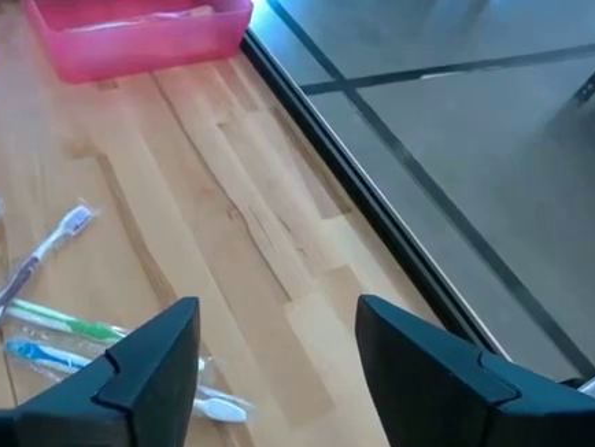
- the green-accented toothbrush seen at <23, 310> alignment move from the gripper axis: 0.18 meters left, then 0.11 meters down
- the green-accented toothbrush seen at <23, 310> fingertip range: 0.30 meters
